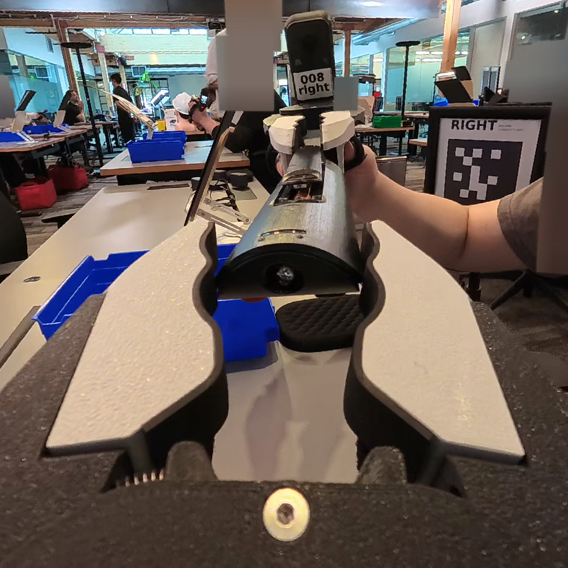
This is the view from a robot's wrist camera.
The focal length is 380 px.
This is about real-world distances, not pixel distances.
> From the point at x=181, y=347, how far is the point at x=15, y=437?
1.2 inches
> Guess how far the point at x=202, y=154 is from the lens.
88.5 inches
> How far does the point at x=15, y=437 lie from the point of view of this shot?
2.5 inches
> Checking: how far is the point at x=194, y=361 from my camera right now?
3.0 inches
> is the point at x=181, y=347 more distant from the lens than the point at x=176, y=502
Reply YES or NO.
YES
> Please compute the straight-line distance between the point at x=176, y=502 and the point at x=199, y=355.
1.1 inches
